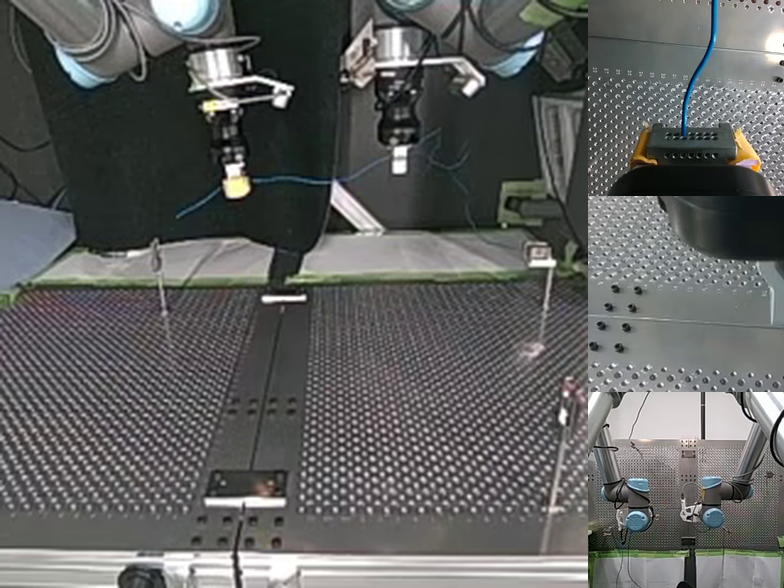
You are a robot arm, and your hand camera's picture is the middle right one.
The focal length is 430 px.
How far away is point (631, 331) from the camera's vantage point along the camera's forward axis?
55.1 cm

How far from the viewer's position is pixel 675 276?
0.60 meters

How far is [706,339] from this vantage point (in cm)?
53.0

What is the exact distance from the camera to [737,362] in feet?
1.65

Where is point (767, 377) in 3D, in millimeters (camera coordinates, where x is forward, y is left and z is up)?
(490, -93, -95)

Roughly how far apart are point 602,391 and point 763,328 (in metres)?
0.20

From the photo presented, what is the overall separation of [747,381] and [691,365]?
2.67 inches

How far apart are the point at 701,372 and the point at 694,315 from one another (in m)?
0.08

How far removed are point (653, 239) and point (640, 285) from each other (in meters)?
0.09

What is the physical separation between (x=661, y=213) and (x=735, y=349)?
0.916 feet

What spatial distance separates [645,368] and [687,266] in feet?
0.54

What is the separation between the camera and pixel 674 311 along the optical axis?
0.56 metres

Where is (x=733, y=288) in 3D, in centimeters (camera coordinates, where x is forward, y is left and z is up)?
(57.9, -6.2, 0.8)

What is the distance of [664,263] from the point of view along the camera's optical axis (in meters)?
0.62

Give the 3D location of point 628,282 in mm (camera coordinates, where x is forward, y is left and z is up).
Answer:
(606, 76, 15)

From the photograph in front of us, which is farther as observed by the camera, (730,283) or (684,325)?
(730,283)

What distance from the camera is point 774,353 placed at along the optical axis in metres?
0.51

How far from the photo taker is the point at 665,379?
1.644 ft

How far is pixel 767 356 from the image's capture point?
50.4 cm
